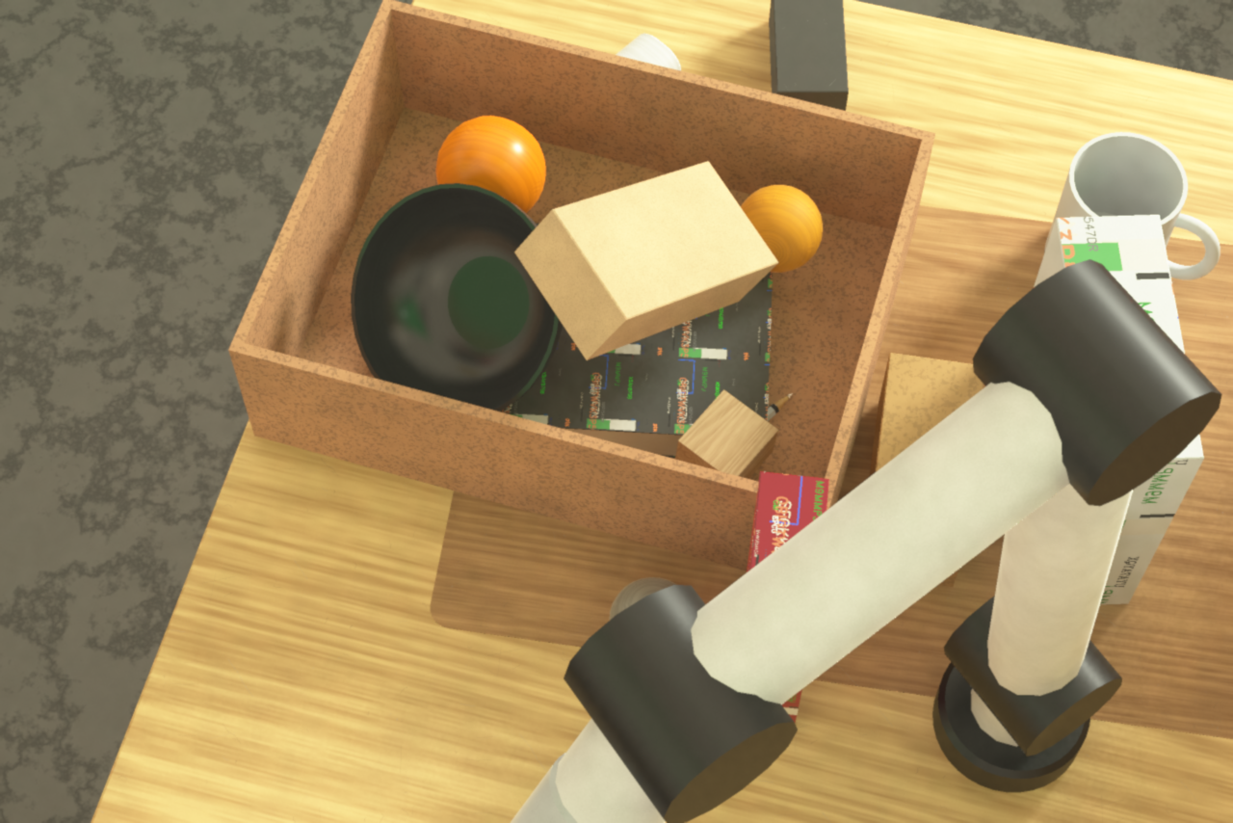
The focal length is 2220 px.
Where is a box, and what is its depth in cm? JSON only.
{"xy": [809, 51], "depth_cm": 164.6}
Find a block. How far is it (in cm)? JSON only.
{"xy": [728, 438], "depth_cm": 146.5}
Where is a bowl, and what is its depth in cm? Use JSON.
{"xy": [453, 298], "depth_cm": 152.8}
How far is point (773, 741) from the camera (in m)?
1.00
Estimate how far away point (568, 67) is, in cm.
156.8
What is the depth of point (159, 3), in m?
2.75
